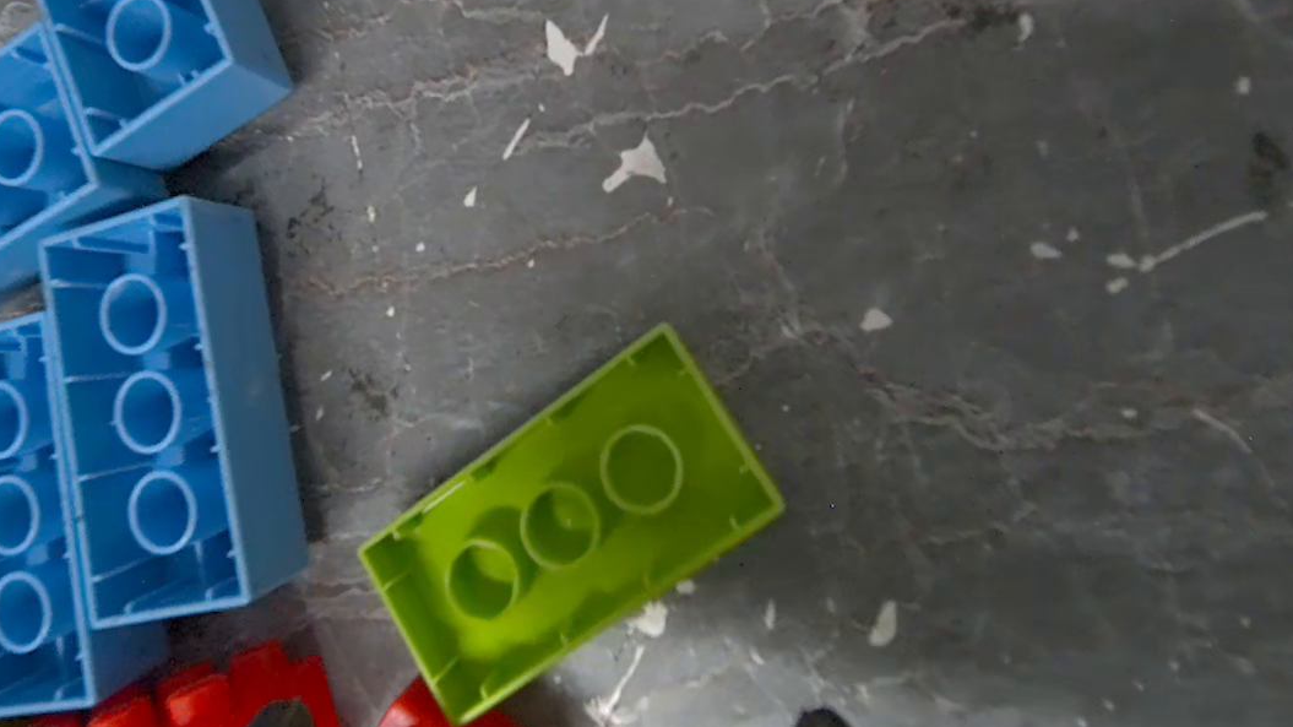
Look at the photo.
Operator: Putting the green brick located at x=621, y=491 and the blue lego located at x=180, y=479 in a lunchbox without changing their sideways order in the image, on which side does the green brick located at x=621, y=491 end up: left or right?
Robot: right
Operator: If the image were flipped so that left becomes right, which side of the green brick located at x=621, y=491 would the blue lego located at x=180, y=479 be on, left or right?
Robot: right
